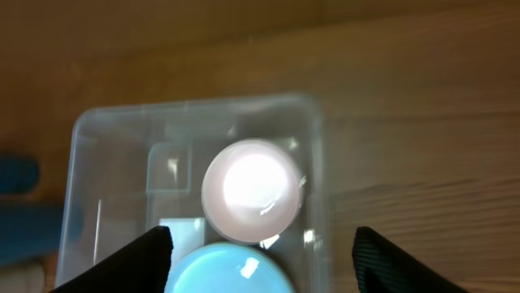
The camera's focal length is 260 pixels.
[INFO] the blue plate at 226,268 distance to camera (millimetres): 352
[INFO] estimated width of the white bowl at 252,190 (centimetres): 12.4
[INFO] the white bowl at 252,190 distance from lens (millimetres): 324
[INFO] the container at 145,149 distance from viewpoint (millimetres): 414
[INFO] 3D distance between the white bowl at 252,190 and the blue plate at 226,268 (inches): 4.6
